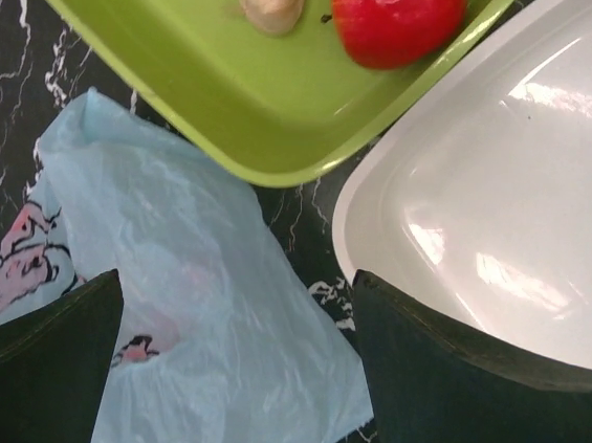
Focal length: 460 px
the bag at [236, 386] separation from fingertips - 6.1 inches.
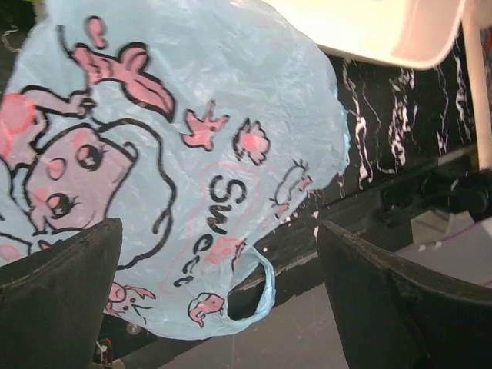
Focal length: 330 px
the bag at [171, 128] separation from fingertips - 5.9 inches.
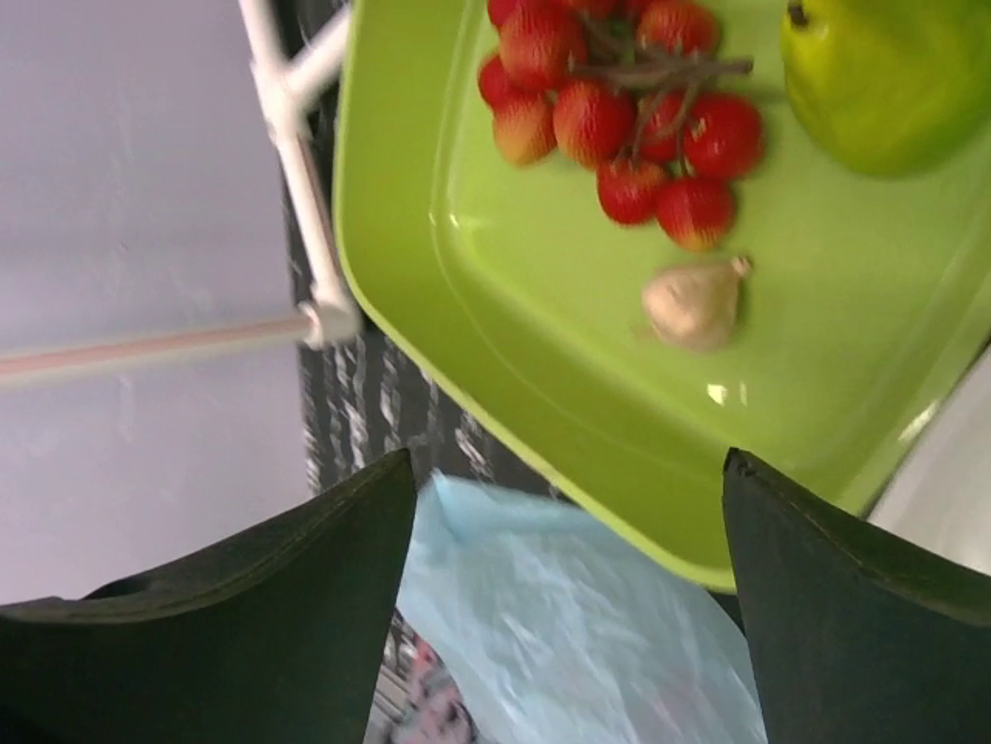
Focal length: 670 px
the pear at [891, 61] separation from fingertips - 6.8 inches.
